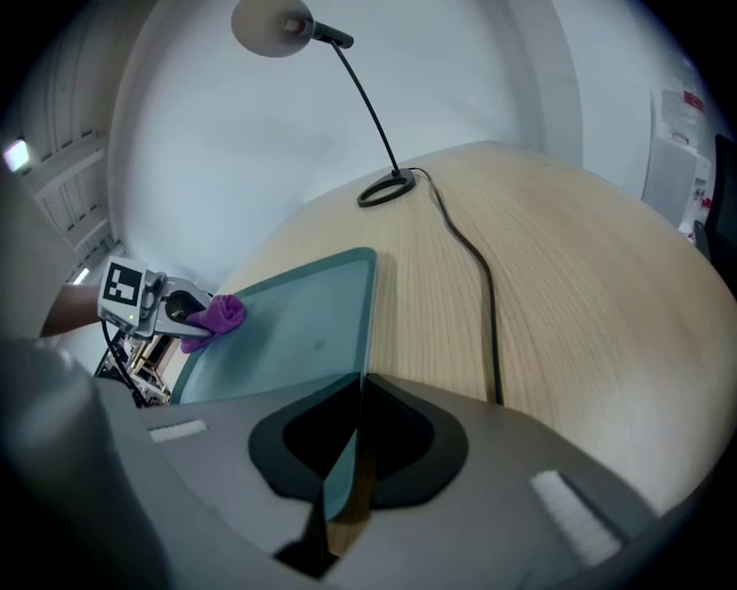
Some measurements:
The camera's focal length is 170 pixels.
Prompt: So how far is the cloth @ (220, 314) from the spot at (504, 361) in meters?
Response: 0.316

Prompt: How far away from the viewer does the cloth @ (220, 314) sit in meters?
Response: 0.205

Prompt: distance from camera to the spot at (304, 339) in meters?
Response: 0.154

Prompt: Depth reading at the spot at (268, 308) in meters?
Response: 0.217

Prompt: Which of the spot at (473, 284) or the spot at (309, 182) is the shorter distance from the camera?
Response: spot at (473, 284)

Prompt: Taking depth into account, what's the distance between the spot at (473, 284) and the spot at (309, 182) in meters?
Response: 0.910

Prompt: What is the distance between the spot at (304, 339) and the spot at (268, 308), measured point to point in meters?
Response: 0.102

